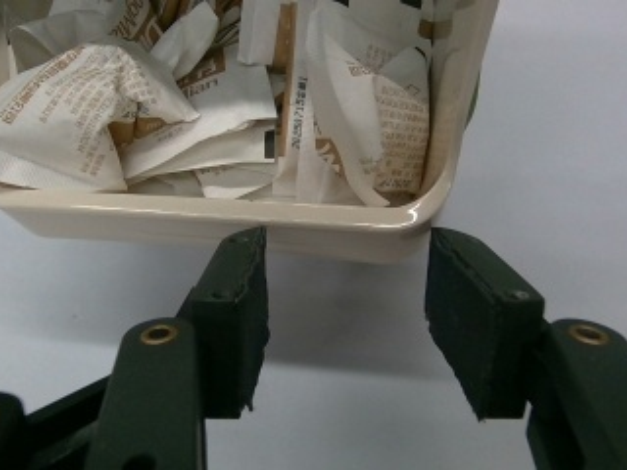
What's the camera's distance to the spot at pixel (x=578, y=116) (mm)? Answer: 185
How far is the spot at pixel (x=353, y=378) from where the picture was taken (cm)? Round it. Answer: 14
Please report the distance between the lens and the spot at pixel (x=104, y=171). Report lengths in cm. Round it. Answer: 14
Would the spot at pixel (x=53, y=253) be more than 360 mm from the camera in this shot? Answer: nope
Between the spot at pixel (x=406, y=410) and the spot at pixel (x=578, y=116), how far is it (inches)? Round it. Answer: 6
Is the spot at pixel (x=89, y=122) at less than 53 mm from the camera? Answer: nope
